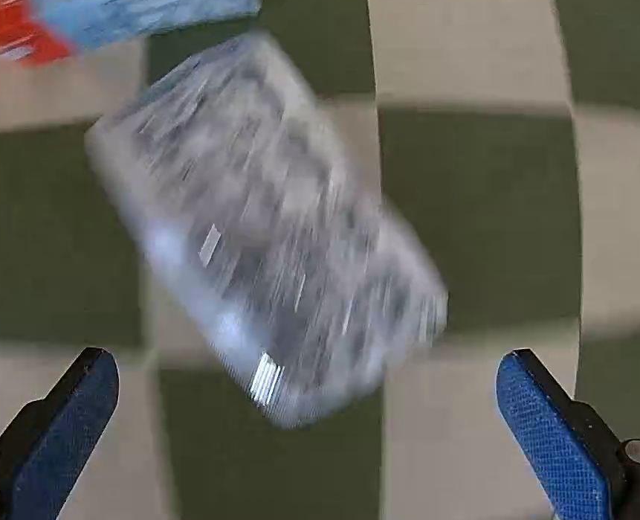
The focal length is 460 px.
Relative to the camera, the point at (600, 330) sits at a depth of 9 in.
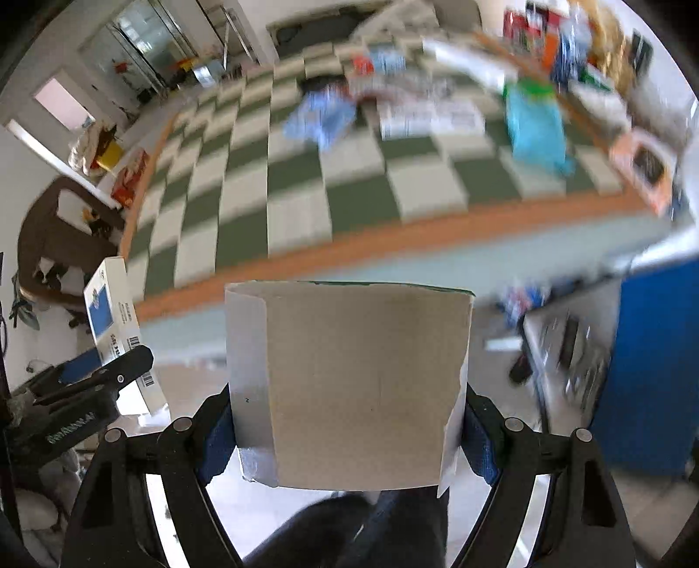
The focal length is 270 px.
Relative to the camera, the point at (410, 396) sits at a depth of 3 in.
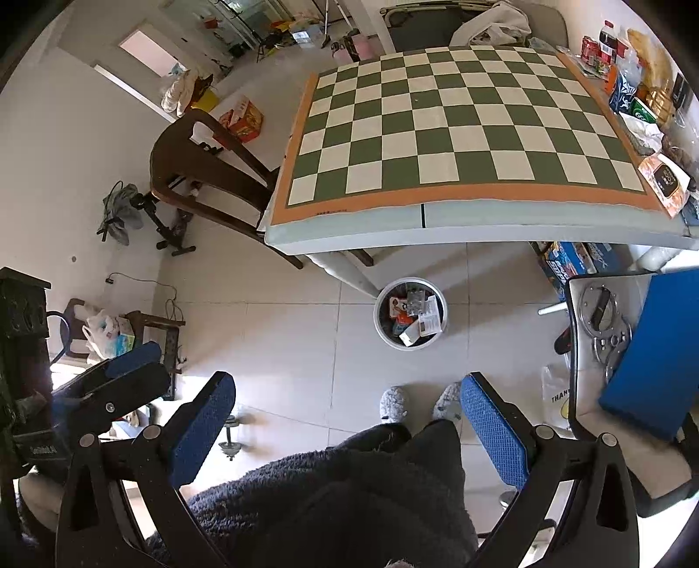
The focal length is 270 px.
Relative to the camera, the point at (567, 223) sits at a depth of 14 in.
